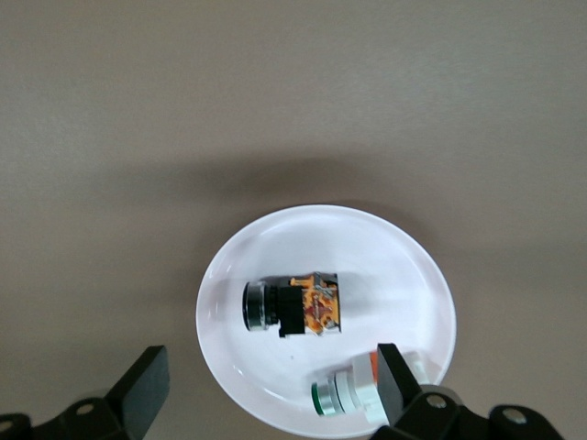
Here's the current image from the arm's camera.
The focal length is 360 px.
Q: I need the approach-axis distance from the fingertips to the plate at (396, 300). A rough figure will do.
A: Approx. 9 centimeters.
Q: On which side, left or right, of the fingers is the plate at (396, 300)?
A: Right.
